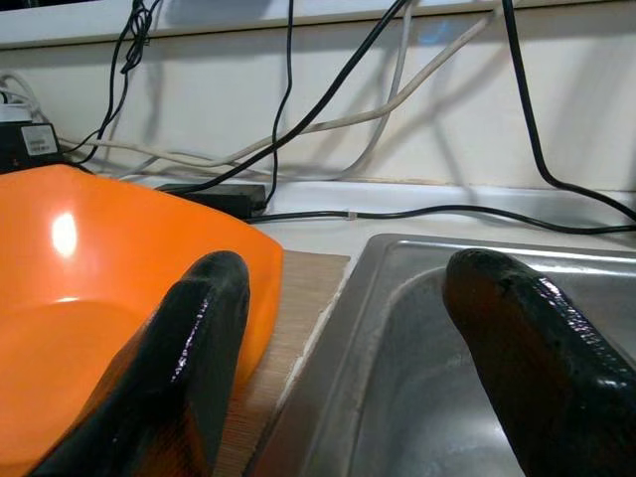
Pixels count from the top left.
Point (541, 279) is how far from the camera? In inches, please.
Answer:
about 2.9in
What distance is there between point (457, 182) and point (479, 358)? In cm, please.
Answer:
about 37.2cm
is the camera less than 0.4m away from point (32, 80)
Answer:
nope
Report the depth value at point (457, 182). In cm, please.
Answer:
about 43.1cm
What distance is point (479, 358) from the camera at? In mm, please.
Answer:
about 88mm
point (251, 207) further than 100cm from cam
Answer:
nope
